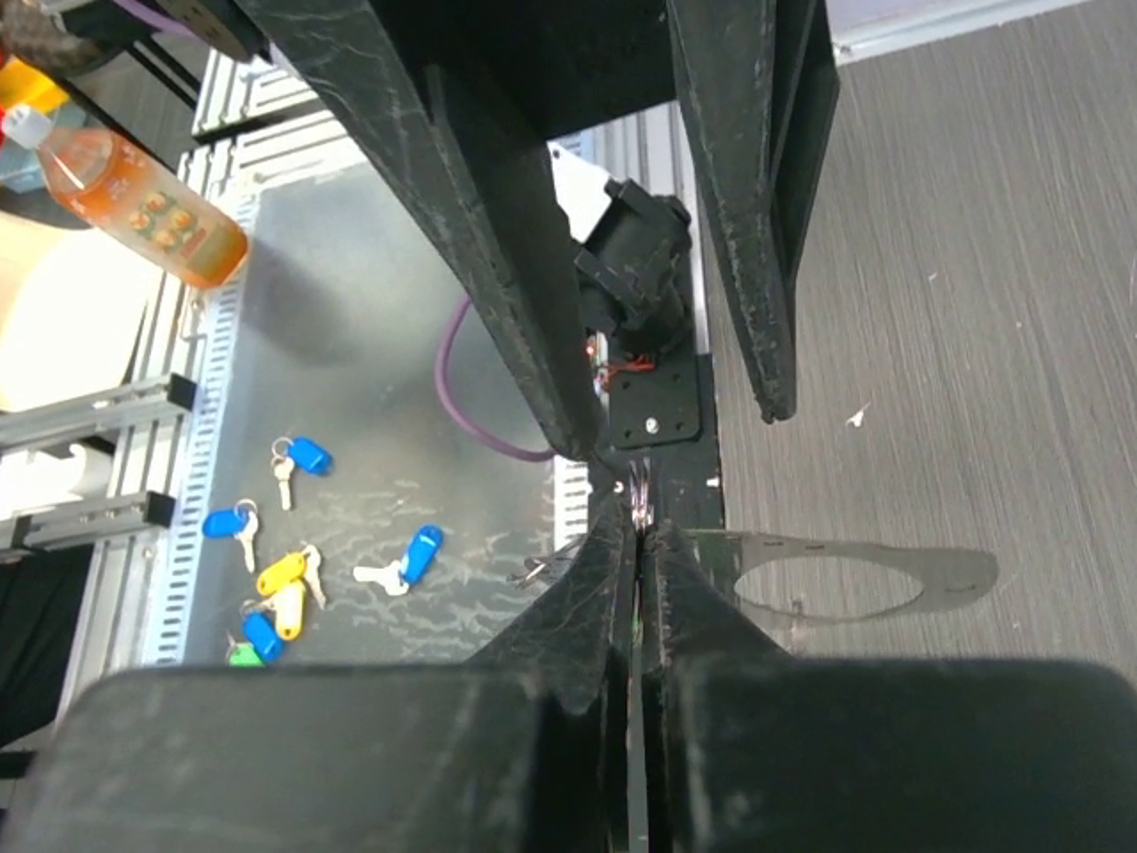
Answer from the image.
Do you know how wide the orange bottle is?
74 millimetres.

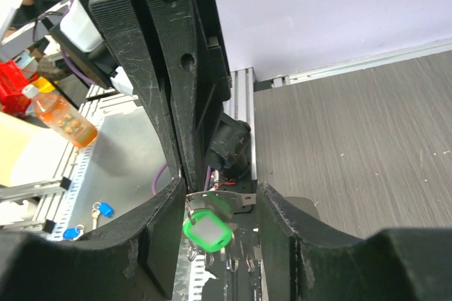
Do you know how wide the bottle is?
76 millimetres.

